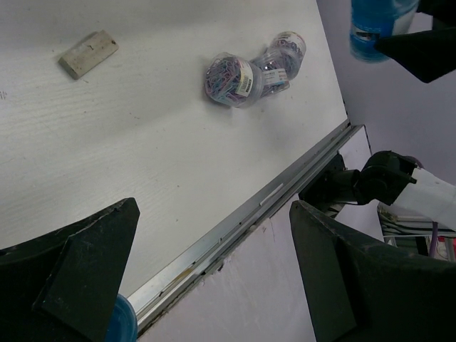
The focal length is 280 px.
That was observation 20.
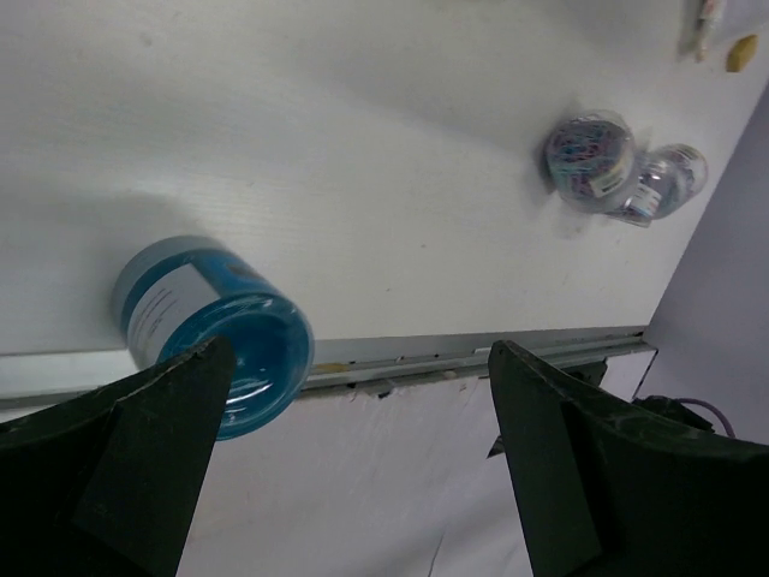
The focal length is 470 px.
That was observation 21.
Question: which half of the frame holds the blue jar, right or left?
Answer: left

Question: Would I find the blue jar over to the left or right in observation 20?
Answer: right

